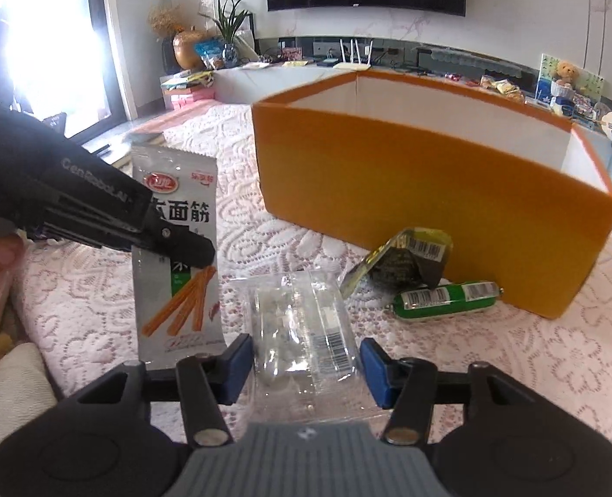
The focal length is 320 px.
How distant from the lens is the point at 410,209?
0.232 meters

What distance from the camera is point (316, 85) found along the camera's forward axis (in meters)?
0.328

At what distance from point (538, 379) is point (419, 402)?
18.1 cm

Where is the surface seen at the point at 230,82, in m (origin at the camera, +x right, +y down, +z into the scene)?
(-0.514, -1.141, 1.982)

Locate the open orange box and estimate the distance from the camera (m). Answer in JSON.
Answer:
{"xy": [422, 191], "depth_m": 0.217}

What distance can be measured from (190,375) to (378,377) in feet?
0.182

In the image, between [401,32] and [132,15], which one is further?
[132,15]

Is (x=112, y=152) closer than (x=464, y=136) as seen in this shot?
No

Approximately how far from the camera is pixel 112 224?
123 mm

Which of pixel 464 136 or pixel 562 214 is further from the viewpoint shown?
pixel 464 136

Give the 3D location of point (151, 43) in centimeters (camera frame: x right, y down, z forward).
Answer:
(-132.0, -178.4, 216.5)

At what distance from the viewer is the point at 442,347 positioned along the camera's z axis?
0.202 metres

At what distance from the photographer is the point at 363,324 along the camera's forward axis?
0.223m

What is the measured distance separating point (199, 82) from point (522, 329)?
91.65 inches

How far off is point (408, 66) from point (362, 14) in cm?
42.2

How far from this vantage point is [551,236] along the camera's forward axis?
173 millimetres

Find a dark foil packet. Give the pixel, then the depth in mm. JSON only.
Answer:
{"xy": [404, 263], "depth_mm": 204}

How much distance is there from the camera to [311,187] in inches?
10.84

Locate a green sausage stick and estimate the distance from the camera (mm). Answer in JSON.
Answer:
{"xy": [448, 300], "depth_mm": 208}

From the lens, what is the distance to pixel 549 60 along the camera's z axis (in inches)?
44.49
